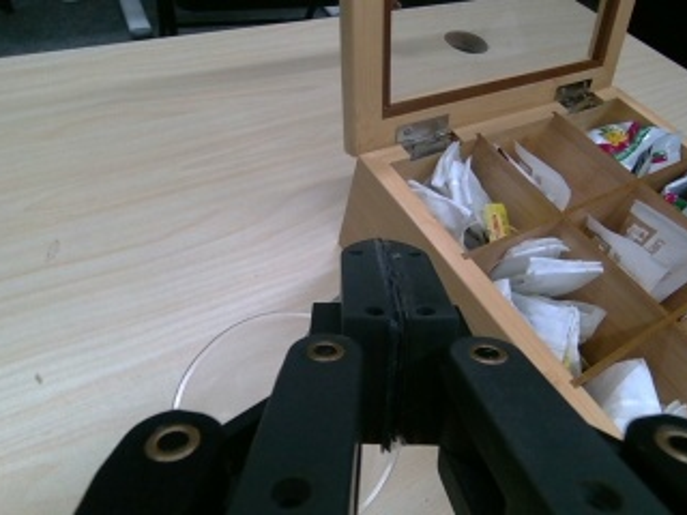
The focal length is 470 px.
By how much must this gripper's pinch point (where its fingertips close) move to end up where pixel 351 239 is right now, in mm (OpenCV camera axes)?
(-4, -19, 179)

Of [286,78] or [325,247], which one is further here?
[286,78]

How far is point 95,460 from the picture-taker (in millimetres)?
211

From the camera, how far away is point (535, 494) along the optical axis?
0.162 feet

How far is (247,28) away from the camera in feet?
1.524

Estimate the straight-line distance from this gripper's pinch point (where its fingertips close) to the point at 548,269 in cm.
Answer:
14.5

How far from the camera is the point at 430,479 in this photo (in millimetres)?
226

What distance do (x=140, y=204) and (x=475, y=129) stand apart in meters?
0.219

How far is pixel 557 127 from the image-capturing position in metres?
0.309

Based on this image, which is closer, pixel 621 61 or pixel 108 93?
pixel 108 93

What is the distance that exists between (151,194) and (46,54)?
0.194 m

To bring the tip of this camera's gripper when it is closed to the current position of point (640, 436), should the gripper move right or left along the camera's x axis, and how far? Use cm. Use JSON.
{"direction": "right", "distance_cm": 2.9}

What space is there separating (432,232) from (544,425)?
0.558 ft

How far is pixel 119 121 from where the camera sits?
35.4cm

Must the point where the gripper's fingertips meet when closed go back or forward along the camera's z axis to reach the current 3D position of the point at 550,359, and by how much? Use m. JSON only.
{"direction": "forward", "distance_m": 0.077}

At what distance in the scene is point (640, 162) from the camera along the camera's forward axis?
0.299 m

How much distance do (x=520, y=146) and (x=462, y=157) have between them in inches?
1.84

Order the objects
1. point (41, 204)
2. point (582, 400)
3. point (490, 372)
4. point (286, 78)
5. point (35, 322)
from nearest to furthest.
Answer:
point (490, 372)
point (582, 400)
point (35, 322)
point (41, 204)
point (286, 78)

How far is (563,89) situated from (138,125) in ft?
1.016

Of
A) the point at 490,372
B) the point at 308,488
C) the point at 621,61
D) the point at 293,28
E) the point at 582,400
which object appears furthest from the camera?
the point at 621,61

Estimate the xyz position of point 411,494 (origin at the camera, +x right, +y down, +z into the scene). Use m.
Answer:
(0.032, 0.113, 0.221)

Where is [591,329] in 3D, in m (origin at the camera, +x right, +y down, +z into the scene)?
(0.129, 0.037, 0.241)

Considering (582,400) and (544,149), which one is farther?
(544,149)

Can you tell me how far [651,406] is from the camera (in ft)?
0.656

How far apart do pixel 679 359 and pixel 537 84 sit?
0.186m

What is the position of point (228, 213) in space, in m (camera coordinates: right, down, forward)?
(-0.077, -0.030, 0.312)

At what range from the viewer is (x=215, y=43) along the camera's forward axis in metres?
0.439
